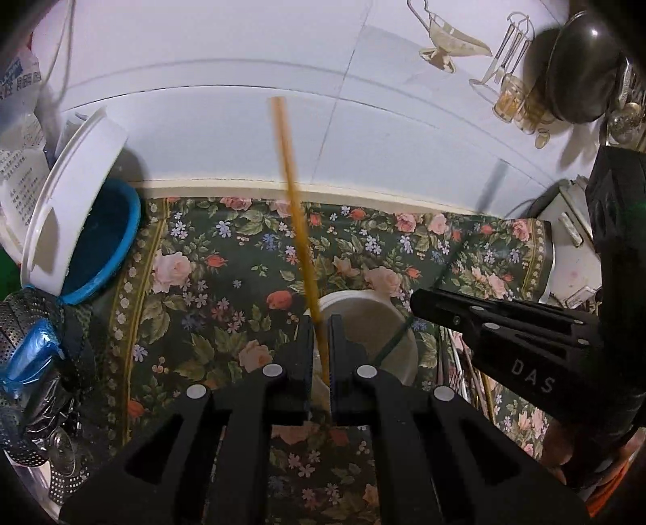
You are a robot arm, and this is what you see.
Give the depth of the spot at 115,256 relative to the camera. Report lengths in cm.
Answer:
18.0 cm.
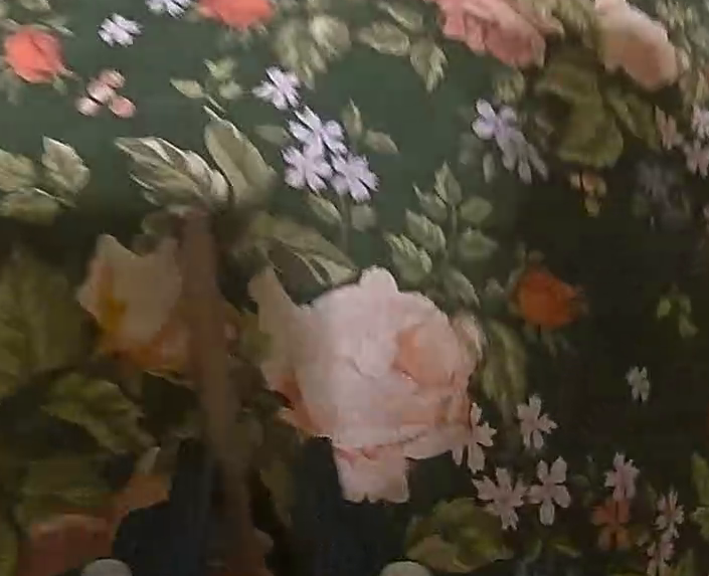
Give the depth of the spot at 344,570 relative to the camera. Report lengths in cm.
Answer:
8.2 cm.
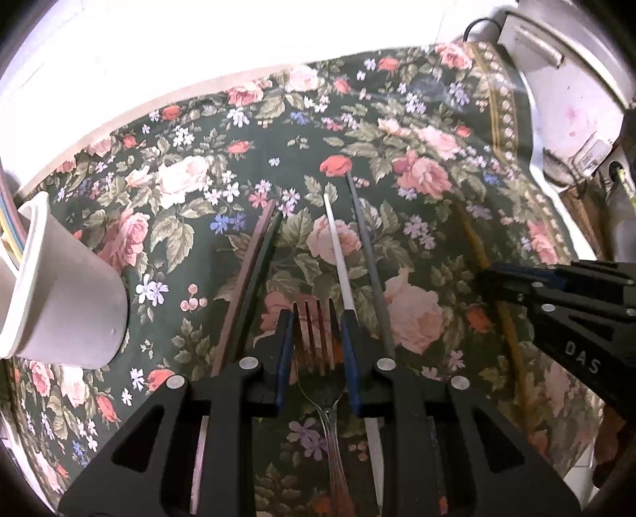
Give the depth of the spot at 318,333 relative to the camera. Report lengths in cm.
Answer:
13.5 cm.
